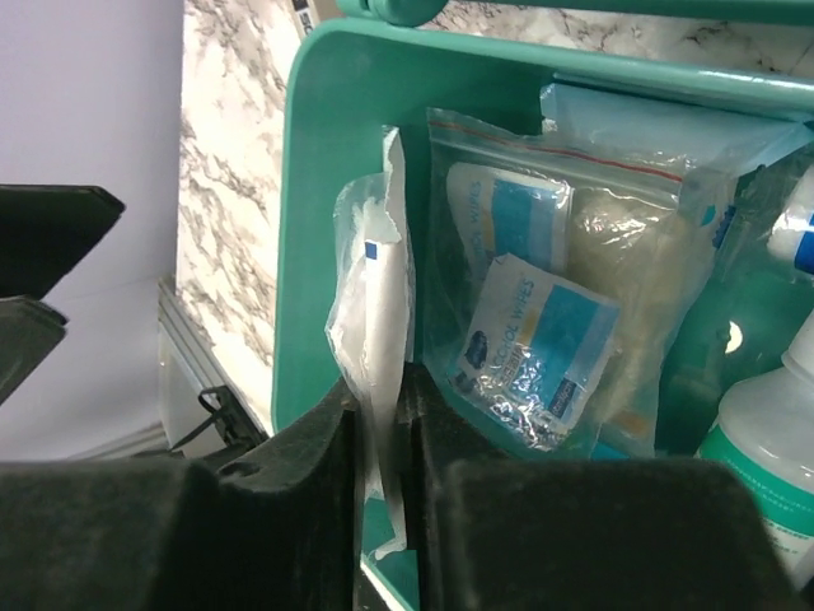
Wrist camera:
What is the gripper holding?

The gripper is holding a thin white packet with a clear plastic side.

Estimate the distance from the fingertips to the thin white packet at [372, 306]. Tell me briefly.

Close to 4.3 cm.

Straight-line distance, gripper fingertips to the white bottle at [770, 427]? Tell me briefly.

11.2 cm in a straight line.

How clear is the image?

Fairly clear, slightly soft

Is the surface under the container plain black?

No, the surface is white with a dark marble pattern.

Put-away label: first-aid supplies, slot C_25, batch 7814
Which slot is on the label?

The label gives slot C_25.

